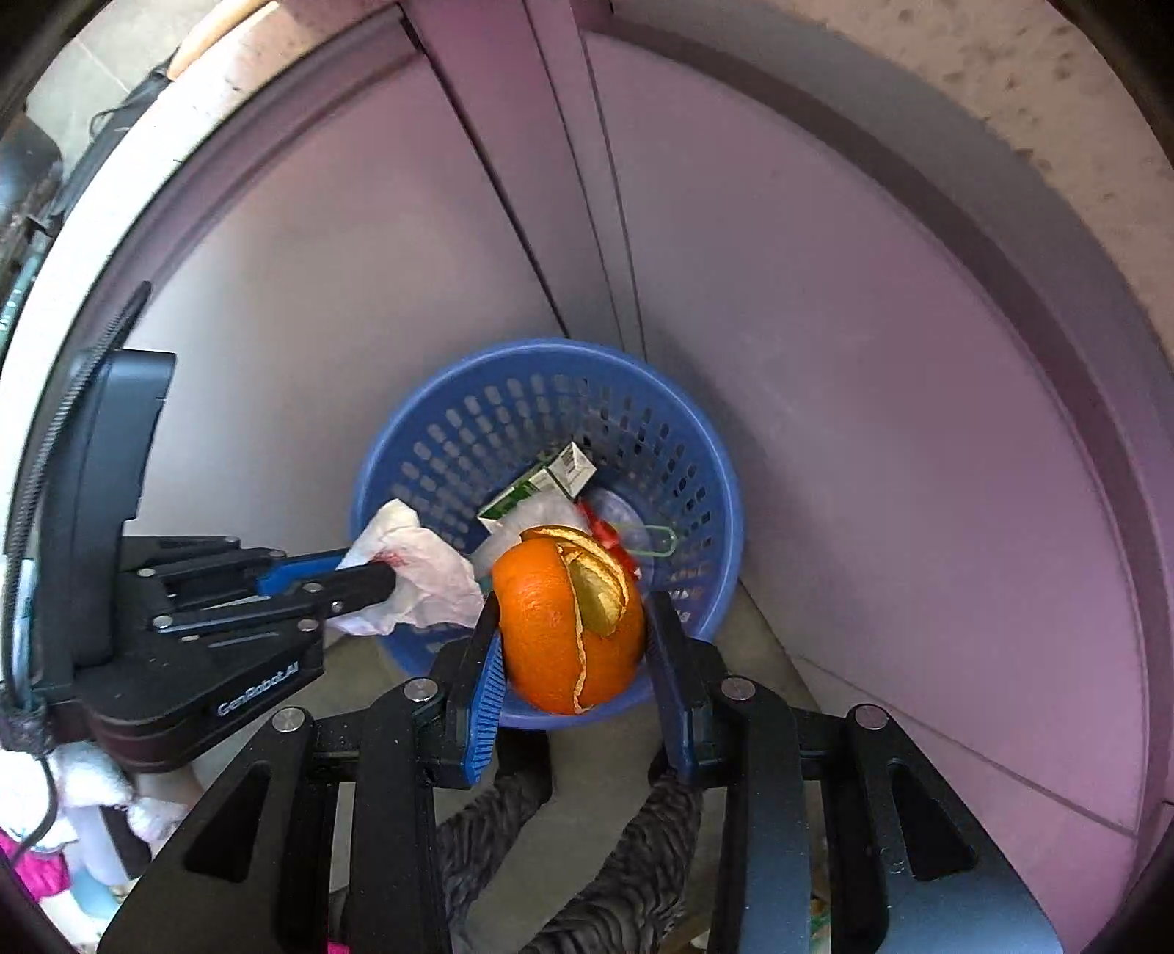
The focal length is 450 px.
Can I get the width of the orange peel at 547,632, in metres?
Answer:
0.035 m
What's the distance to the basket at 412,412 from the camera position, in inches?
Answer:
11.5 in
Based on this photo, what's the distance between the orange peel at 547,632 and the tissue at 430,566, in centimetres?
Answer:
10.2 cm
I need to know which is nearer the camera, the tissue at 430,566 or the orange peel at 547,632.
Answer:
the orange peel
